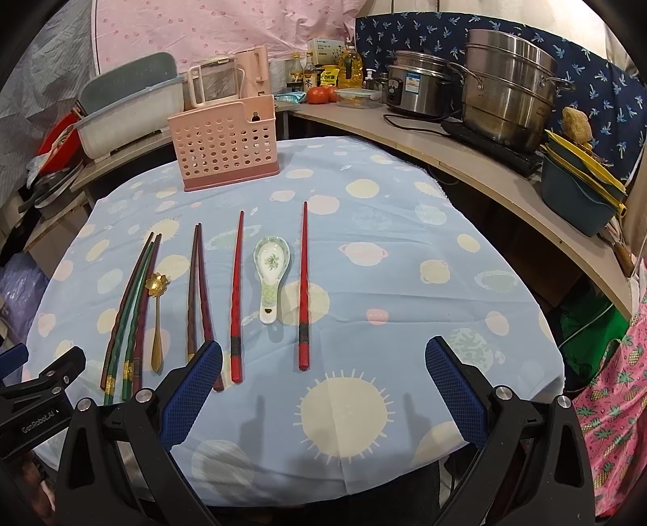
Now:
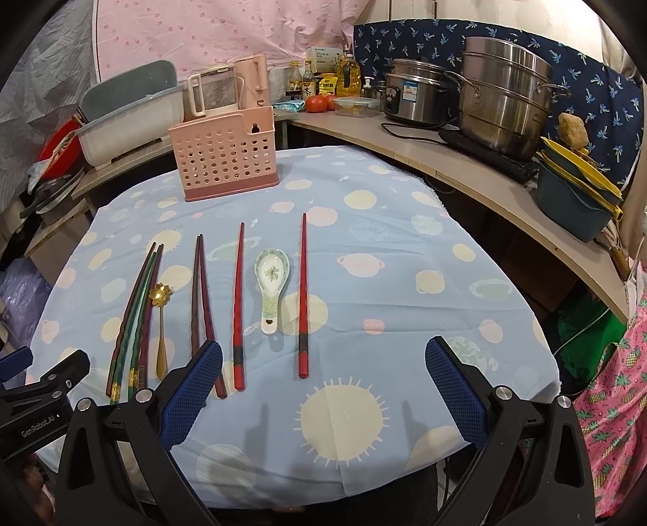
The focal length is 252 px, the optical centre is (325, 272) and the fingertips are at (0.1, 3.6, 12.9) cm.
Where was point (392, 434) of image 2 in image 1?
[395, 429]
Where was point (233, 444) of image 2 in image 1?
[229, 440]
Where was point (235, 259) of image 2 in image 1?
[234, 248]
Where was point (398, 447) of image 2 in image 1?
[401, 443]
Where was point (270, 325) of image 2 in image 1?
[269, 315]
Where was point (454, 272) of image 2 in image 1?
[459, 263]
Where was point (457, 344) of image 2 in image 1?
[463, 336]
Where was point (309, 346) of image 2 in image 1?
[310, 336]
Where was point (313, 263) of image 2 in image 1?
[315, 251]
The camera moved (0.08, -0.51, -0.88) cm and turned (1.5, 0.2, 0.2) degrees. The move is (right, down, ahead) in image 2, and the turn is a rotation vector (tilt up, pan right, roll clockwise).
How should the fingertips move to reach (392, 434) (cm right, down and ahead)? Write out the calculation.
Same point in image 1: (395, 429)
Lens distortion: too large to triangulate
Estimated depth: about 15.4 cm
Right of the camera: about 4.9 cm
Down from the camera: about 12.1 cm
Offset = (right, down, depth) - fingertips = (4.9, 12.1, 15.4) - (0.1, 3.6, 12.9) = (4.8, 8.5, 2.5) cm
Would the fingertips close on that exact spot? no
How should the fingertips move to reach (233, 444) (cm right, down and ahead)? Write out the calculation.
Same point in image 1: (229, 440)
Lens distortion: too large to triangulate
Estimated depth: about 14.4 cm
Right of the camera: about -6.8 cm
Down from the camera: about 12.7 cm
Offset = (right, down, depth) - fingertips = (-6.8, 12.7, 14.4) - (0.1, 3.6, 12.9) = (-6.9, 9.1, 1.5) cm
Would the fingertips close on that exact spot? no
